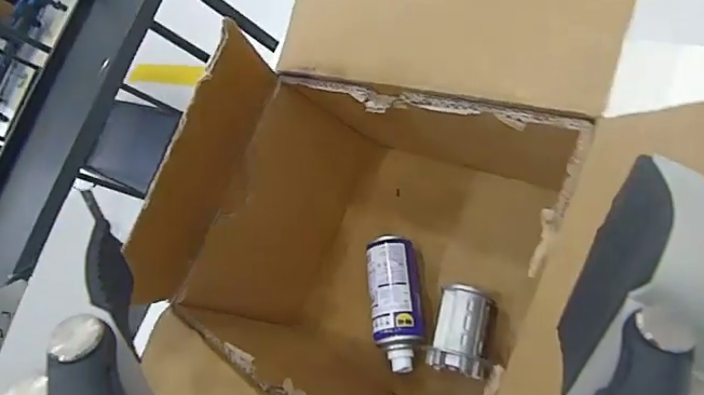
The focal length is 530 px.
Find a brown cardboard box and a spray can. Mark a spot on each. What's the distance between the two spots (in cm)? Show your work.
Brown cardboard box: at (441, 90), depth: about 35.0 cm
Spray can: at (392, 271), depth: about 46.1 cm
Offset in the image plane: about 15.3 cm
Depth offset = 46.1 - 35.0 = 11.1 cm
Distance = sqrt(offset in the image plane^2 + depth offset^2) = sqrt(15.3^2 + 11.1^2) = 18.9 cm
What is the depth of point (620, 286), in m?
0.083
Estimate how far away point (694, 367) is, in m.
0.075
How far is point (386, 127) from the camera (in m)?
0.483
